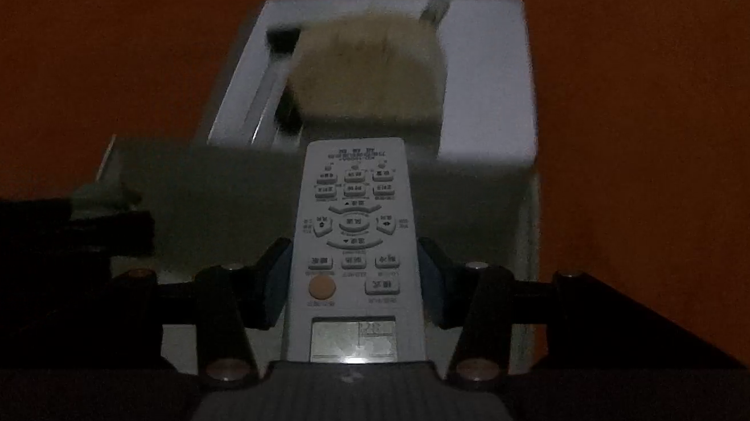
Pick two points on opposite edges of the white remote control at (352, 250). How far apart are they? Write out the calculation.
Physical size ≈ 3.5 cm
Edge pixels: (293, 252), (416, 249)
Apparent size = sqrt((416 - 293)^2 + (252 - 249)^2) = 123 px
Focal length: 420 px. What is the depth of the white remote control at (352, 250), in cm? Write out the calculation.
Depth = focal length * physical size / apparent size = 420 * 3.5 / 123 = 12.0 cm
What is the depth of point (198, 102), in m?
0.503
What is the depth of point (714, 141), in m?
0.389
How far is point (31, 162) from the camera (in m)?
0.495
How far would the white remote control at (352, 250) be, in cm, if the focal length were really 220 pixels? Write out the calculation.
Depth = focal length * physical size / apparent size = 220 * 3.5 / 123 = 6.3 cm
